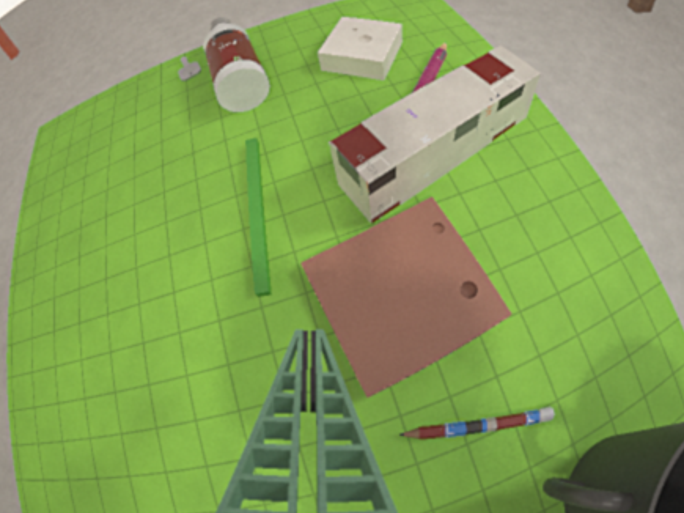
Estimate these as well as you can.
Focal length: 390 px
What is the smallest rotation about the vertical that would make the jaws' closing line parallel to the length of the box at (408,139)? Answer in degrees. Around 33°
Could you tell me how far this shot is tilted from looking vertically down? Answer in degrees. Around 24°
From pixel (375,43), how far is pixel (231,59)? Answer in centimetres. Around 14.4 cm
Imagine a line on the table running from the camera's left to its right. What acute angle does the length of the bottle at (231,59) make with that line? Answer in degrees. Around 69°
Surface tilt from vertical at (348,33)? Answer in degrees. Around 89°
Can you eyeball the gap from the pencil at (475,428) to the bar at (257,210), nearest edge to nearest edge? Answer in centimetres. Around 13.4 cm
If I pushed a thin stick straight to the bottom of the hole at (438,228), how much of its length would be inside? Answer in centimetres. Around 0.4 cm
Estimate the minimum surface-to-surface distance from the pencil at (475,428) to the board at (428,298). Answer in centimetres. Around 3.1 cm
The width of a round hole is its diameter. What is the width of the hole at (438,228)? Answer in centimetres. Around 0.9 cm
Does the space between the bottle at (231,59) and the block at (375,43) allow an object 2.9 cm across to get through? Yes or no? Yes
